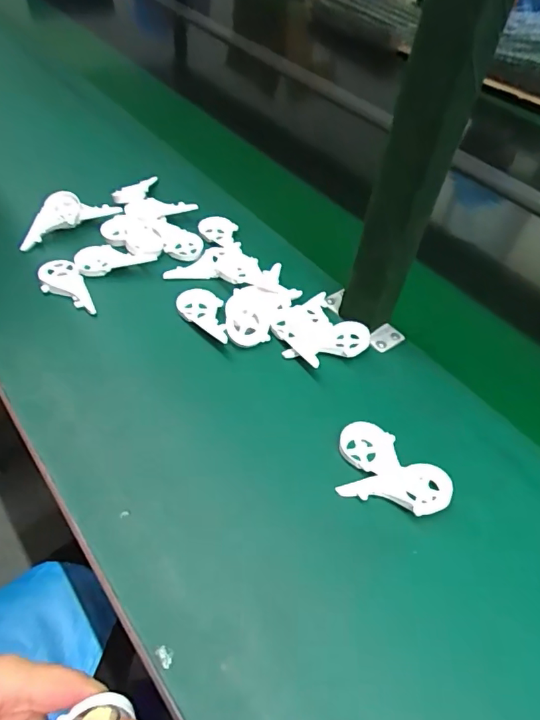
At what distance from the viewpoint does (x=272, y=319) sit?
540 mm

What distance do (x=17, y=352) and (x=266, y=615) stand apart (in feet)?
1.150

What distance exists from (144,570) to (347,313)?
1.103 ft

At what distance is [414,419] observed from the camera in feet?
1.536

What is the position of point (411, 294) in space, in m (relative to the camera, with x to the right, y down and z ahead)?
(0.176, -0.081, 0.608)

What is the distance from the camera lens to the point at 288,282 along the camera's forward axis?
587mm

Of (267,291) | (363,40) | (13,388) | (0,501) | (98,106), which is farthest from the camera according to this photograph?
(363,40)

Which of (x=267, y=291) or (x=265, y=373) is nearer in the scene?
(x=265, y=373)

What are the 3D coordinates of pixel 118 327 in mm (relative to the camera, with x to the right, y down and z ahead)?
(-165, -35, 524)

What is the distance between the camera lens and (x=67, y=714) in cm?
27.0

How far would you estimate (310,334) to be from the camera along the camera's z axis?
1.729 ft

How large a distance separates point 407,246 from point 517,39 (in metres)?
0.936

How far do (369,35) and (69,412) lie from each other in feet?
4.253

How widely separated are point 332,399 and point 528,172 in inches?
49.56

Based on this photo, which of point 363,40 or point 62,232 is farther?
point 363,40

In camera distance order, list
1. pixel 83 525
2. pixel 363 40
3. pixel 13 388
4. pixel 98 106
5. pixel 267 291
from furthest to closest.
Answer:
1. pixel 363 40
2. pixel 98 106
3. pixel 267 291
4. pixel 13 388
5. pixel 83 525

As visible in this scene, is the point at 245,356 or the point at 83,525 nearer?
the point at 83,525

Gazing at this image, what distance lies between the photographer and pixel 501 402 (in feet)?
1.844

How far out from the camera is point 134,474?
41.9 cm

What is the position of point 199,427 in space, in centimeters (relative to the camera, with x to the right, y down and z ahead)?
(-6.7, 6.4, 46.0)

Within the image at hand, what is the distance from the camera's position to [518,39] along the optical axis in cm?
106.4

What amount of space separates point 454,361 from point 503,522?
22.8 centimetres

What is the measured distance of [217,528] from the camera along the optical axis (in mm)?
400
